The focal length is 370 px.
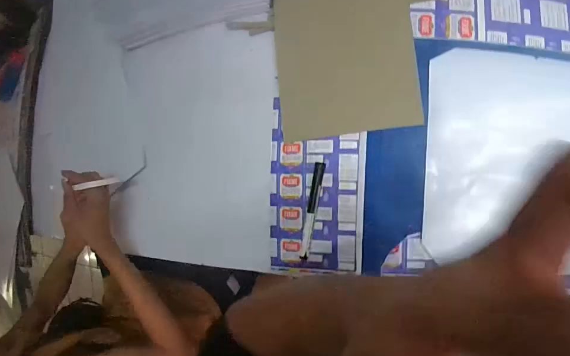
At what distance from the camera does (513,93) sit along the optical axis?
0.421 m

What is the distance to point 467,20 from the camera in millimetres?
451

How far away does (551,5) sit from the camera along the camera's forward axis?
0.399m

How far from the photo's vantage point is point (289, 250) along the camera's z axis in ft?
1.799

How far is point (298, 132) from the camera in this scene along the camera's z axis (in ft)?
1.789

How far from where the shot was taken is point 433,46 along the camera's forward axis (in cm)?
47.0
